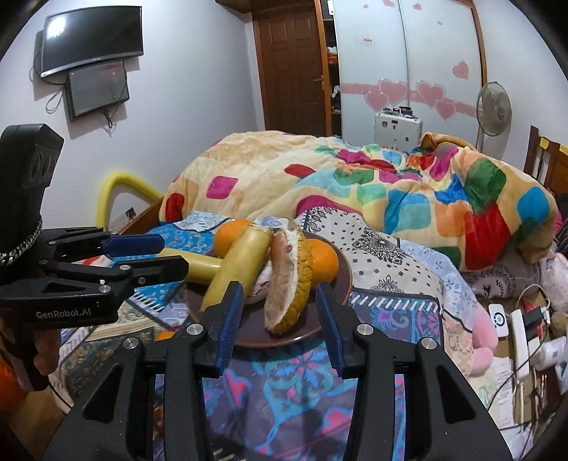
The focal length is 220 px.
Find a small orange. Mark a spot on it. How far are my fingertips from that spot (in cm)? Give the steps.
Where the fingertips would meet: at (279, 295), depth ≈ 12.9 cm
Small orange: at (229, 231), depth ≈ 26.9 cm
Ahead = object depth - fingertip depth = 26.9 - 12.9 = 14.0 cm
Right of the fingertips ≈ -6.0 cm
Down from the fingertips ≈ -4.2 cm
Total distance = √(ahead² + right² + down²) = √(14.0² + (-6.0)² + (-4.2)²) = 15.8 cm
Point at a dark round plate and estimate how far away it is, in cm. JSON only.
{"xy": [253, 335], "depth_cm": 19.1}
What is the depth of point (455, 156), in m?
0.500
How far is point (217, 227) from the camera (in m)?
0.500
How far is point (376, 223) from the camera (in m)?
0.443
